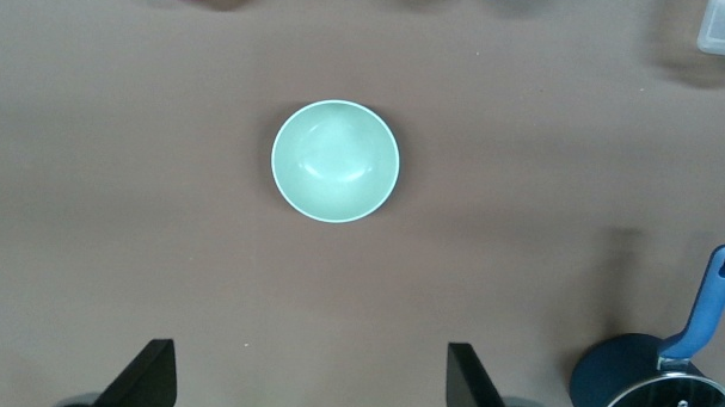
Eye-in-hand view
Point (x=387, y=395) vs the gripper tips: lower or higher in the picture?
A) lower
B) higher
A

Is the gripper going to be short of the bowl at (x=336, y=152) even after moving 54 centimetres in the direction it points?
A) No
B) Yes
A

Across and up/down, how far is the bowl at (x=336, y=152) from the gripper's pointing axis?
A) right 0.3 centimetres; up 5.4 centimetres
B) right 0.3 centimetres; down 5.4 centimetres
A

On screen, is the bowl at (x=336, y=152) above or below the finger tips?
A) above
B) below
A

